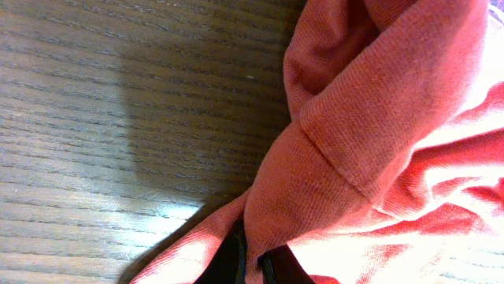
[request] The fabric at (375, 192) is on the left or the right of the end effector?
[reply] right
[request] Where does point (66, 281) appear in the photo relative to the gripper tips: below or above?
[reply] below
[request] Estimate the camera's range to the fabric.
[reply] 8.3 cm
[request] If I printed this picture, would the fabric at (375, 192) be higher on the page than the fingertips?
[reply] yes
